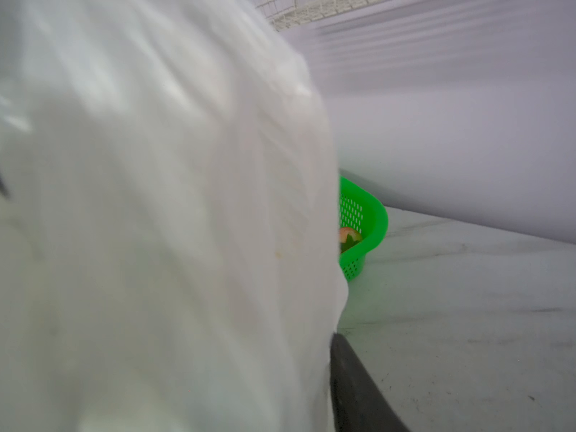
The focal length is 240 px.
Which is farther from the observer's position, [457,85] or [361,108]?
[361,108]

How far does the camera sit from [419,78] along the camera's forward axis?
1.112 ft

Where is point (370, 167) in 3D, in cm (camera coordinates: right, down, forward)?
(15.7, -8.7, 46.5)

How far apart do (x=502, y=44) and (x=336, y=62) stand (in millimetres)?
206

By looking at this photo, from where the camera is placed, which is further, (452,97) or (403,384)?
(452,97)

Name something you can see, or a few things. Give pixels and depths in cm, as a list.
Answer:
- apple (350, 236): 34.8 cm
- green basket (371, 217): 33.8 cm

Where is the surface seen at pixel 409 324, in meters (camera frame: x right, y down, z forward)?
(0.151, 0.126, 0.309)

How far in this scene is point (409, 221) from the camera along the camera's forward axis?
429 millimetres

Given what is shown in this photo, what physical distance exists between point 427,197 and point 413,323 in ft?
0.71

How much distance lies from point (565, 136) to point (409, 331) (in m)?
0.28

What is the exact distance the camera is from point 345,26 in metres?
0.35

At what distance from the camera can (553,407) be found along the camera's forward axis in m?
0.23

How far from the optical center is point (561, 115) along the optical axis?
28.4cm

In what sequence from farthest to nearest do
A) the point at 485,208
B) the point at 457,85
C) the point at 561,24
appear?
the point at 485,208, the point at 457,85, the point at 561,24

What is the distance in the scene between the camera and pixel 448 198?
413mm

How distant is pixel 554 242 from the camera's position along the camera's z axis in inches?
13.46

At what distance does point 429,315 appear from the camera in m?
0.31

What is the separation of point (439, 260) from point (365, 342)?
0.528ft
